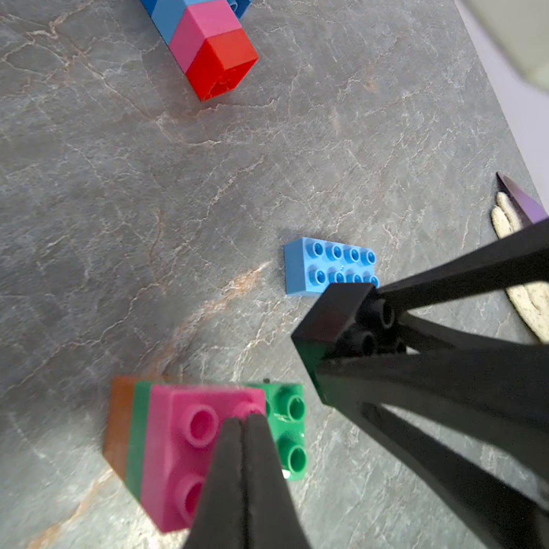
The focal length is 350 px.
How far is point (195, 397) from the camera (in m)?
0.10
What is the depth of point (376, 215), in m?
0.29
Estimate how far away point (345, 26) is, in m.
0.33
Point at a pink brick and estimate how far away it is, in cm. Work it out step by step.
Pixel: (209, 18)
Edges: (171, 52), (229, 5)
Span in pixels = √((229 - 171)² + (52 - 5)²) = 75 px
Physical span ≈ 4.3 cm
Depth = focal length × physical span / span in pixels = 350 × 4.3 / 75 = 20.1 cm
